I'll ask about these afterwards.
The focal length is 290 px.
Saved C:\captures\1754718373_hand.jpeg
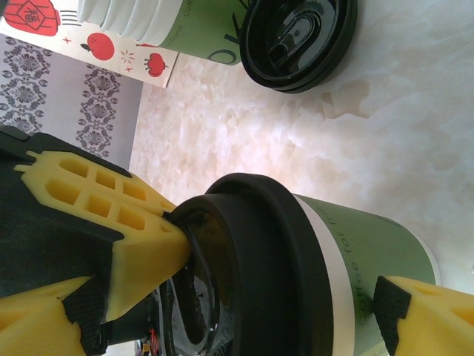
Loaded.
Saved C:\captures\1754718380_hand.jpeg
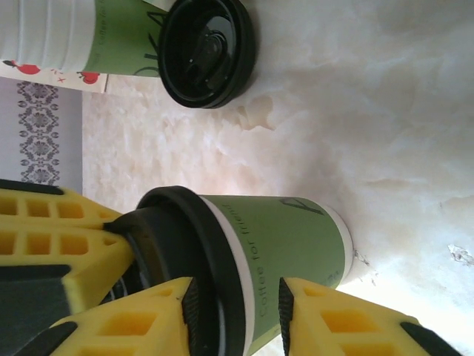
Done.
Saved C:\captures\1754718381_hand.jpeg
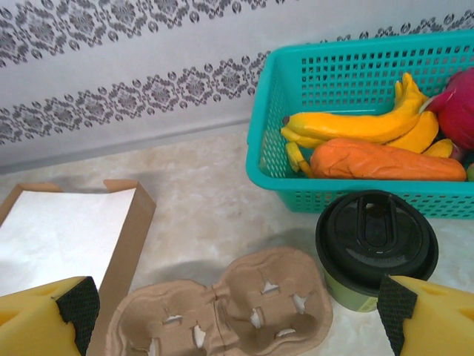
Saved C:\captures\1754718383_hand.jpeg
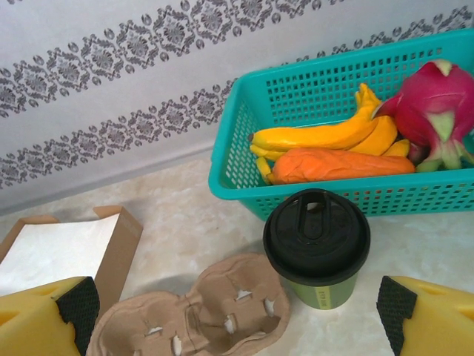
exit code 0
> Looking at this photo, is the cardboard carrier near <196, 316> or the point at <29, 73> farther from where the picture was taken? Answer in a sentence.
Between the cardboard carrier near <196, 316> and the point at <29, 73>, the object deeper in the scene is the point at <29, 73>.
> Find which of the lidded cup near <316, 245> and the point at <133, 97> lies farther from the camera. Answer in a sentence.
Of the lidded cup near <316, 245> and the point at <133, 97>, the one sitting further away is the point at <133, 97>.
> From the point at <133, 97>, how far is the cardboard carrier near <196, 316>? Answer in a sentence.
The distance of the point at <133, 97> from the cardboard carrier near <196, 316> is about 364 mm.
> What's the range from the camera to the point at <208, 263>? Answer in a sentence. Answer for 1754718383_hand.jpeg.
From where the picture was taken, the point at <208, 263> is about 385 mm away.
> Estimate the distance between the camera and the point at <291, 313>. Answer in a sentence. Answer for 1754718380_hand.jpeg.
The z-distance from the camera to the point at <291, 313> is 77 mm.
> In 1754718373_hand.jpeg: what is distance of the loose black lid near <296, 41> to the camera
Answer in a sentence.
Along the camera's viewing axis, the loose black lid near <296, 41> is 221 mm out.
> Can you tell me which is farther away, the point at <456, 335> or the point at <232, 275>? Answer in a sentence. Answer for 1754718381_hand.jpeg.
Of the point at <456, 335> and the point at <232, 275>, the one with the larger depth is the point at <232, 275>.
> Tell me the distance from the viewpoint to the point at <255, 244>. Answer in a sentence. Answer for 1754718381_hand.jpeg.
The picture puts the point at <255, 244> at a depth of 364 mm.
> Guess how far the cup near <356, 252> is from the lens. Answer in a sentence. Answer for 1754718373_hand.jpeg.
The cup near <356, 252> appears at a camera distance of 99 mm.
